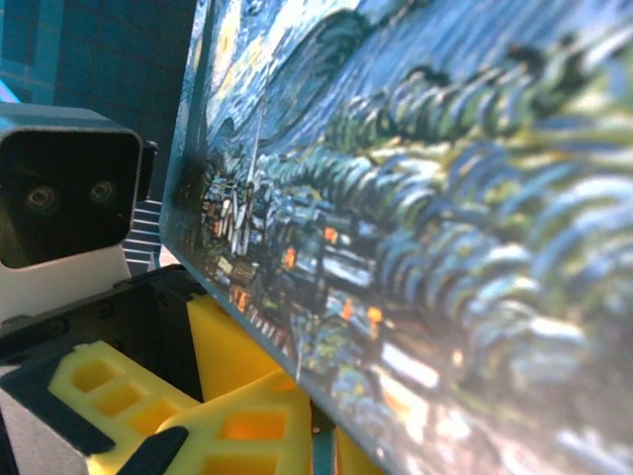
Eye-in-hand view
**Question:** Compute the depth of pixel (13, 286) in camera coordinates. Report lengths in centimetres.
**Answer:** ~12.6 cm

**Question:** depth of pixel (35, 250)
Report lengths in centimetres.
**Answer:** ~11.3 cm

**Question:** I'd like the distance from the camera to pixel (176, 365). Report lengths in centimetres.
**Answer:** ~15.2 cm

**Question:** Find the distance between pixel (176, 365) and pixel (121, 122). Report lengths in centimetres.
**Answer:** ~53.0 cm

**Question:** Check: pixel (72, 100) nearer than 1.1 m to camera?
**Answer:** yes

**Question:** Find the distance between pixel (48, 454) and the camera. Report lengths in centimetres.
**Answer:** ~8.6 cm

